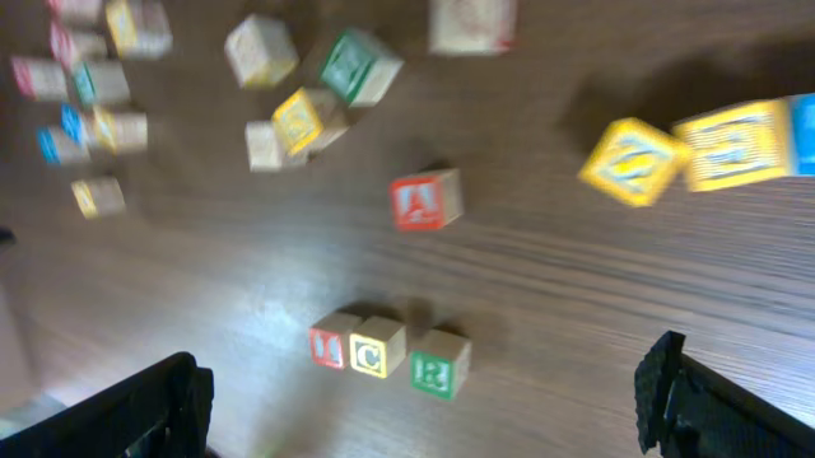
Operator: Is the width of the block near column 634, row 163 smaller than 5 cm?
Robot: Yes
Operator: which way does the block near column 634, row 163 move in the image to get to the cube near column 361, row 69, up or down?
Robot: Up
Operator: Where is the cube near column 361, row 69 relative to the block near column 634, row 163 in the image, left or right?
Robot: Left
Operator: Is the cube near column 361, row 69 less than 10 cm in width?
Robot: Yes
